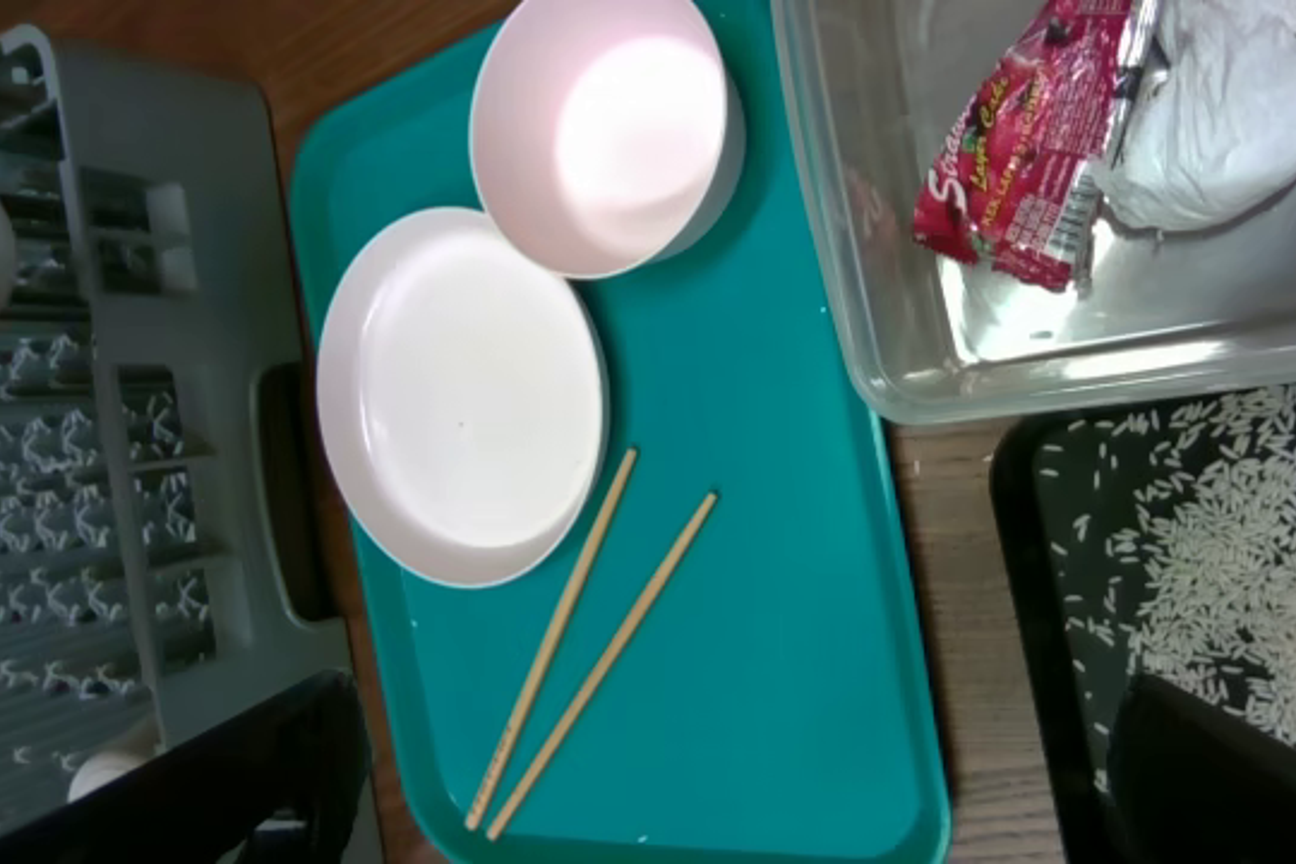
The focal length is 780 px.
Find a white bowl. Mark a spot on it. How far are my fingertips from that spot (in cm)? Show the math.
Where the fingertips would meet: pixel (733, 714), depth ≈ 9.5 cm
White bowl: pixel (606, 111), depth ≈ 34.3 cm
Forward = object depth - fingertip depth = 34.3 - 9.5 = 24.8 cm
Right of the fingertips ≈ -5.7 cm
Down from the fingertips ≈ -17.5 cm
Total distance = sqrt(forward^2 + right^2 + down^2) = sqrt(24.8^2 + (-5.7)^2 + (-17.5)^2) = 30.9 cm
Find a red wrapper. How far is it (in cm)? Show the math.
Location: (1006, 214)
Edge pixels: (966, 112), (1105, 149)
Apparent size = sqrt((1105 - 966)^2 + (149 - 112)^2) = 144 px
Real size ≈ 4.7 cm
Distance from the camera = focal length * real size / apparent size = 780 * 4.7 / 144 = 25.5 cm
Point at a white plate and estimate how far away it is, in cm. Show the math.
Location: (462, 399)
Edge pixels: (462, 210), (462, 586)
Apparent size = 586 - 210 = 376 px
Real size ≈ 19.2 cm
Distance from the camera = focal length * real size / apparent size = 780 * 19.2 / 376 = 39.8 cm
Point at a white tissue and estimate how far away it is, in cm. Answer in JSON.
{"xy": [1234, 123], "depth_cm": 22.1}
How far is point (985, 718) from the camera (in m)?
0.306
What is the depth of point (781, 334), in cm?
33.1
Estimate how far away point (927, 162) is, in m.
0.293
